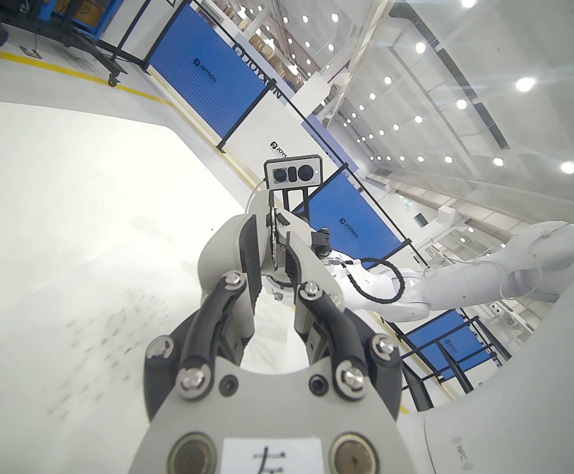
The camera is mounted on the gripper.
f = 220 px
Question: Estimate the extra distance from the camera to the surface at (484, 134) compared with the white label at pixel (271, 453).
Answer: ~4.74 metres

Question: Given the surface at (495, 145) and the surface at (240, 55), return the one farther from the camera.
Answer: The surface at (495, 145)

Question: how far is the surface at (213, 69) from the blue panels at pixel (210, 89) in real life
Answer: ~0.23 metres

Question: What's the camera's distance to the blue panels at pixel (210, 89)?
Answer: ~2.67 metres

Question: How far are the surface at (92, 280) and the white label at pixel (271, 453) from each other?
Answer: ~0.27 metres

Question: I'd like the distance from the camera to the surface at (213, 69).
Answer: ~2.57 metres

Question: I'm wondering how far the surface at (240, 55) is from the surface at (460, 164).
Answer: ~6.54 metres

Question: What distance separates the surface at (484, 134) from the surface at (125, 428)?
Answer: ~7.35 metres

